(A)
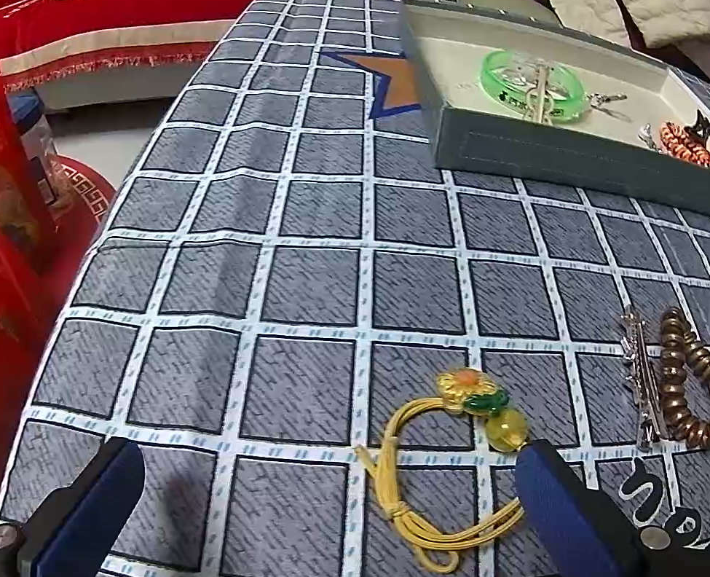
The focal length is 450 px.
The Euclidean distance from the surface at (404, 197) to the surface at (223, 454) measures 135 mm.
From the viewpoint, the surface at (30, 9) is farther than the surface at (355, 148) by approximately 604 mm.
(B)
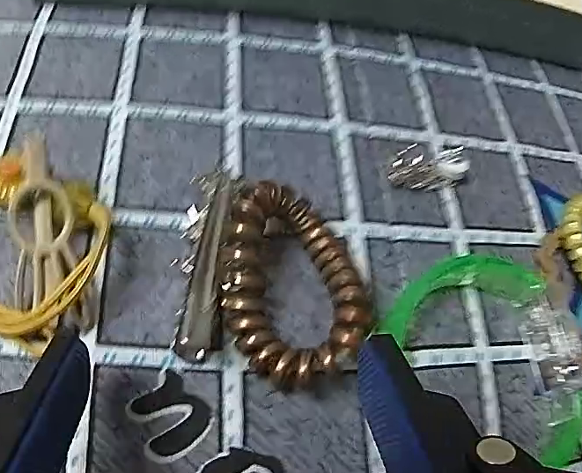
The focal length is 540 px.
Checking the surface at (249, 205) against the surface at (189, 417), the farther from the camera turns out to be the surface at (249, 205).
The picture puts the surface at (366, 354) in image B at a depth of 114 mm.
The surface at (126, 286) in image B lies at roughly 146 mm from the camera.
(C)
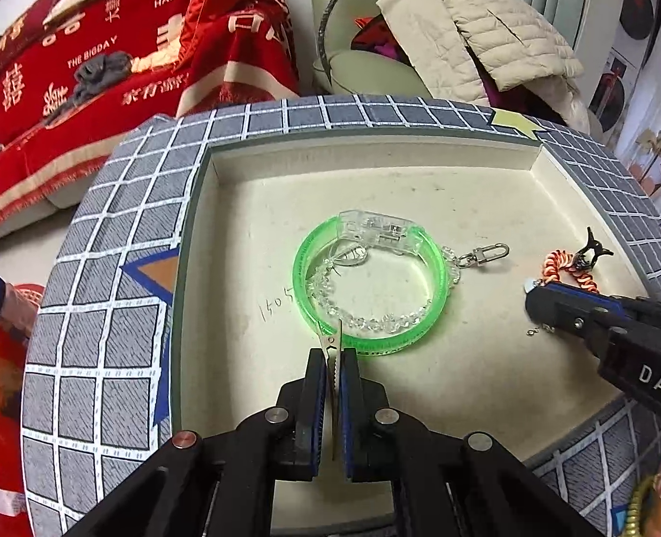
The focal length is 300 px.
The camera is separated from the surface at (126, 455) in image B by 124 mm.
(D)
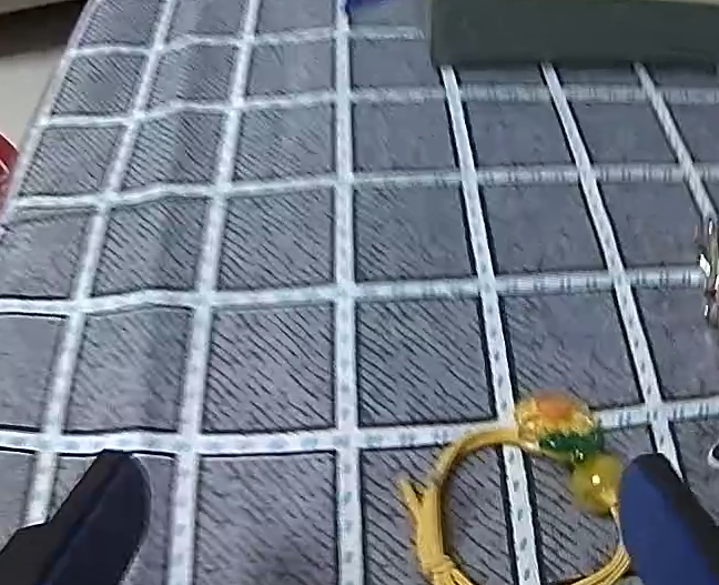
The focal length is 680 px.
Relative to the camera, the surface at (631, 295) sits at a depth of 184 mm.
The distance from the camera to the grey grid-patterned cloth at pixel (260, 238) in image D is 200 mm.
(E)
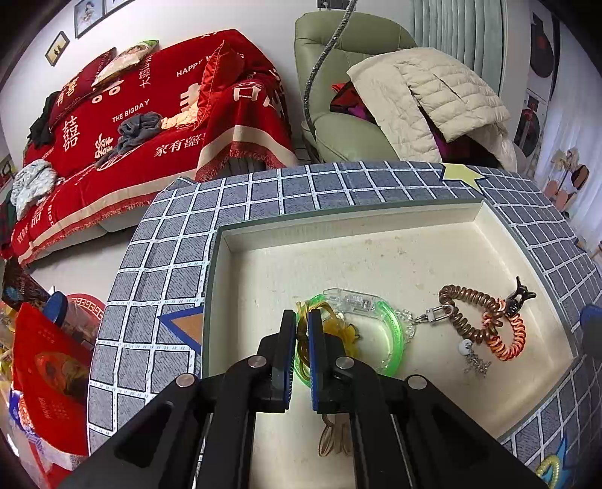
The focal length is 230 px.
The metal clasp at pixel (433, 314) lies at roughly 155 mm from the camera.
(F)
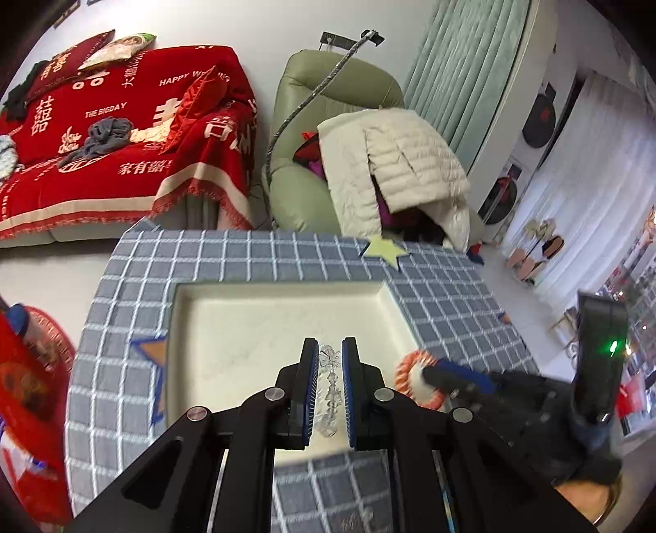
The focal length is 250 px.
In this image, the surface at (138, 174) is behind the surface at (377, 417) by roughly 591 mm.
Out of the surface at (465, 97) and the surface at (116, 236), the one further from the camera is the surface at (465, 97).
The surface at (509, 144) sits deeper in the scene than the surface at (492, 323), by 619 mm.
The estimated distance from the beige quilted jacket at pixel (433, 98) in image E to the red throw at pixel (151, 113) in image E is 1293 mm.
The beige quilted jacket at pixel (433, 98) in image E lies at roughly 412 mm from the camera.
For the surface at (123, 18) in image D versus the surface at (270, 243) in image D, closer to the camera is the surface at (270, 243) in image D.
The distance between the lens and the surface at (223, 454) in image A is 123 mm.
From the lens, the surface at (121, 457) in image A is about 90 mm away.
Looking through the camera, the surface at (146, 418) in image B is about 130 mm away.
